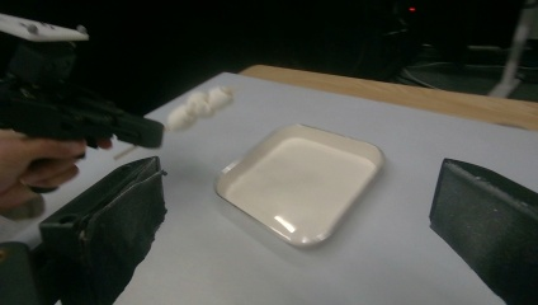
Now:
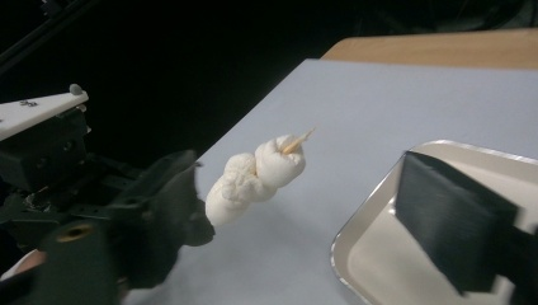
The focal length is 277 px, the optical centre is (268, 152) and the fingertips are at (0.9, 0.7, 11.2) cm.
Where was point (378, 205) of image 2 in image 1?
[256, 155]
